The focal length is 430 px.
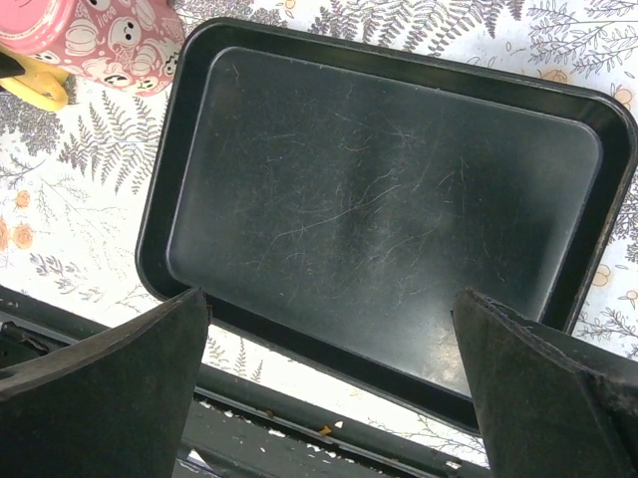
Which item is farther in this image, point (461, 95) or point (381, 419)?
point (381, 419)

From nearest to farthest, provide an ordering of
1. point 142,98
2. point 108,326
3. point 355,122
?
point 355,122
point 142,98
point 108,326

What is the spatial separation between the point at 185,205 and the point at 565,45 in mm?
322

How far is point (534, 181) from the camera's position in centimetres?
29.5

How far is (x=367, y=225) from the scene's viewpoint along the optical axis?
13.25 inches

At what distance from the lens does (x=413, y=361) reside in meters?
0.330

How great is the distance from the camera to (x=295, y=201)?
35.5 centimetres

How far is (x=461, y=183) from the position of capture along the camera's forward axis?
0.311m

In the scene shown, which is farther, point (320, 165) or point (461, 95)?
point (320, 165)

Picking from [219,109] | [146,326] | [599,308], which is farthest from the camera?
[219,109]

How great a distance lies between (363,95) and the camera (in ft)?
1.088

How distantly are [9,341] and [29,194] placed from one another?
16.0cm

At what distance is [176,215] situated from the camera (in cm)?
39.5

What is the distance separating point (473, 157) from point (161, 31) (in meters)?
0.268

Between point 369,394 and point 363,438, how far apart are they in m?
0.042

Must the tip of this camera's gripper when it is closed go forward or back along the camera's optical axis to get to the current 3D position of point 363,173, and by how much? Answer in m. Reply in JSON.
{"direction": "forward", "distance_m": 0.186}

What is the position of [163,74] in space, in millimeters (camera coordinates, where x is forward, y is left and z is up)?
(377, 134, 143)

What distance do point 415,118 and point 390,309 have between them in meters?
0.146

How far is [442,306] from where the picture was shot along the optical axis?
1.051ft

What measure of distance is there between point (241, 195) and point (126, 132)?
0.137 meters

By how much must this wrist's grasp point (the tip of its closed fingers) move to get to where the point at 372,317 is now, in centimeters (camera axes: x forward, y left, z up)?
(19.0, -3.8, -4.2)

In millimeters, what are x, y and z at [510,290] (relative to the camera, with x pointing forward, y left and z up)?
(303, -137, -37)

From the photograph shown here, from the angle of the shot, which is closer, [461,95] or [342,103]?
[461,95]

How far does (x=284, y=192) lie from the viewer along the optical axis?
1.175 ft

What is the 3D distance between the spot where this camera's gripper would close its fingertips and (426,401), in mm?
205

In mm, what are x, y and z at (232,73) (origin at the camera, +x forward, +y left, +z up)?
(369, 73, 141)

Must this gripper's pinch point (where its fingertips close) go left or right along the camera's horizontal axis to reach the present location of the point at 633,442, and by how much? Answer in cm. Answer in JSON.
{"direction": "right", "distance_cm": 4.0}
